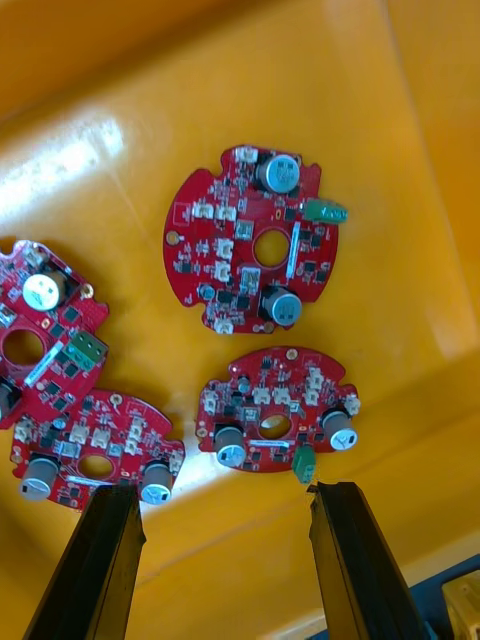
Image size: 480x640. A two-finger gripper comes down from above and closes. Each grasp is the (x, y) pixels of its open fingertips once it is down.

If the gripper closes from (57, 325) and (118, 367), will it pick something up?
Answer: Yes

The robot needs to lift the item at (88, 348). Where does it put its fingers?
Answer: [[63, 376], [110, 322]]

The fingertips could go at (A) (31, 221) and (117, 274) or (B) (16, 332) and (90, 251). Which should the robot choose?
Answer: B

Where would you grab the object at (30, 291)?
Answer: [[5, 262], [92, 311]]

